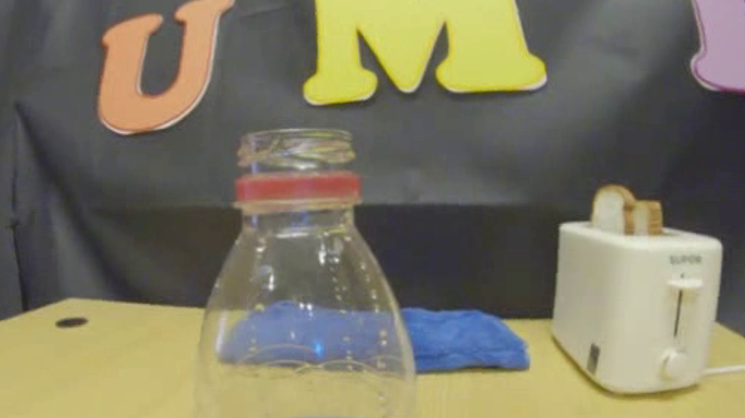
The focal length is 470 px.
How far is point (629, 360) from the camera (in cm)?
36.6
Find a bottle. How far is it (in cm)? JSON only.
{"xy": [306, 359], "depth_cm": 10.3}
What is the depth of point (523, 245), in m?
0.60
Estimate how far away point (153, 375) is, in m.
0.46
